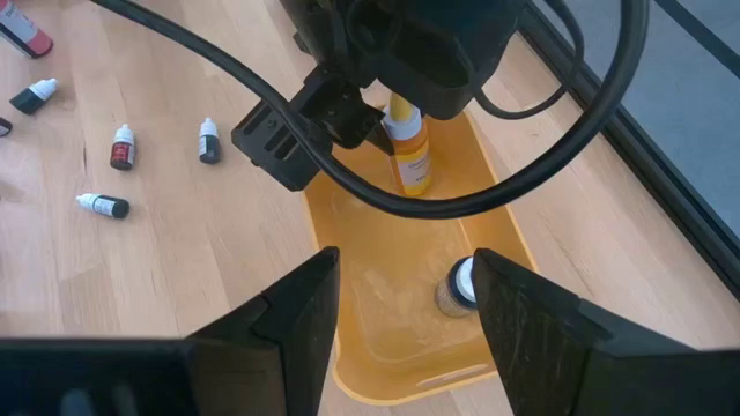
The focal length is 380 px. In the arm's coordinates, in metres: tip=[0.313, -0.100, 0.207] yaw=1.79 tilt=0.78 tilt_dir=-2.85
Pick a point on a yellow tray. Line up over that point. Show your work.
Yellow tray: at (412, 353)
Spot straight below the gripper: (400, 336)
Error right in the picture ≈ 0.008 m
Error up in the picture ≈ -0.013 m
Picture right, in the arm's axes = (cos(yaw), sin(yaw)) = (cos(1.79), sin(1.79)) = (-0.217, 0.976)
Picture up, in the arm's axes = (-sin(yaw), cos(yaw)) = (-0.976, -0.217)
Move = error right · picture right + error up · picture up = 0.008 · (-0.217, 0.976) + (-0.013) · (-0.976, -0.217) = (0.011, 0.011) m
New position = tip + move = (0.313, -0.100) + (0.011, 0.011) = (0.324, -0.089) m
Length of the move = √(0.011² + 0.011²) = 0.016 m
Lined up to begin with (within 0.02 m)? 0.016 < 0.02, so yes
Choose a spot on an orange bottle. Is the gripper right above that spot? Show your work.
Orange bottle: at (405, 125)
Spot straight below the gripper: (400, 336)
Error right in the picture ≈ 0.008 m
Error up in the picture ≈ 0.130 m
Picture right, in the arm's axes = (cos(yaw), sin(yaw)) = (cos(1.79), sin(1.79)) = (-0.217, 0.976)
Picture up, in the arm's axes = (-sin(yaw), cos(yaw)) = (-0.976, -0.217)
Move = error right · picture right + error up · picture up = 0.008 · (-0.217, 0.976) + 0.130 · (-0.976, -0.217) = (-0.129, -0.020) m
New position = tip + move = (0.313, -0.100) + (-0.129, -0.020) = (0.184, -0.120) m
Length of the move = √((-0.129)² + (-0.020)²) = 0.131 m
Lined up (within 0.02 m)? 0.131 ≥ 0.02, so no
